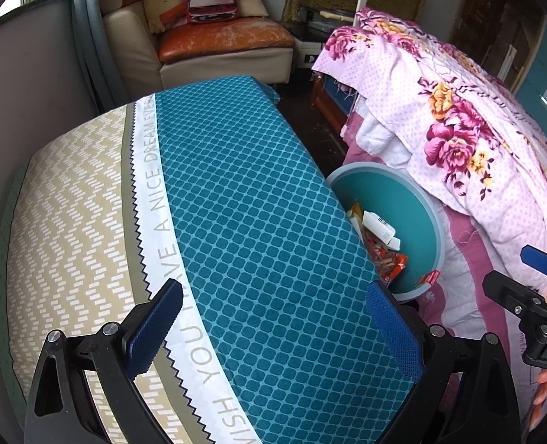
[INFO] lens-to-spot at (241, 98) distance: 34.4 centimetres
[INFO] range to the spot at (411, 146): 40.9 centimetres
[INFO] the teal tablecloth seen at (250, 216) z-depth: 23.9 centimetres
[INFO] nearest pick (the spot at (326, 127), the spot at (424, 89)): the spot at (424, 89)
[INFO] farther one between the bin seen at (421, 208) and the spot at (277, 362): the bin seen at (421, 208)
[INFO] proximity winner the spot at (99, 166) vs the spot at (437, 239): the spot at (99, 166)
